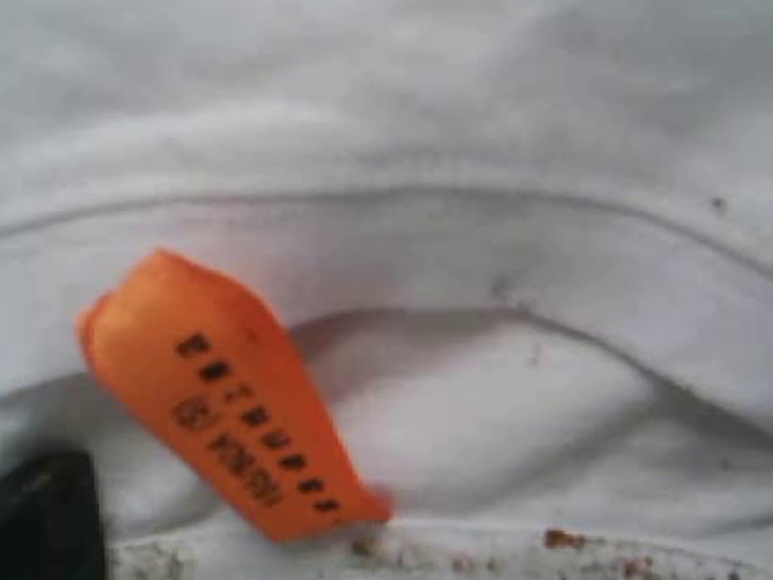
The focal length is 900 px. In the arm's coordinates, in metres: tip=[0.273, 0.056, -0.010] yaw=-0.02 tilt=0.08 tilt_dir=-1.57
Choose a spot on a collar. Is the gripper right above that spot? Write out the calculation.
Collar: pixel (467, 239)
Going straight down, the gripper lands at: (457, 514)
Offset right in the picture ≈ 0.001 m
Offset up in the picture ≈ 0.040 m
Picture right, in the arm's axes = (cos(yaw), sin(yaw)) = (cos(-0.02), sin(-0.02)) = (1.000, -0.020)
Picture up, in the arm's axes = (-sin(yaw), cos(yaw)) = (0.020, 1.000)
Move = offset right × picture right + offset up × picture up = 0.001 × (1.000, -0.020) + 0.040 × (0.020, 1.000) = (0.002, 0.040) m
Target = tip + move = (0.273, 0.056) + (0.002, 0.040) = (0.275, 0.096) m
Distance to move = √(0.002² + 0.040²) = 0.040 m
Lined up (within 0.02 m)? 0.040 ≥ 0.02, so no
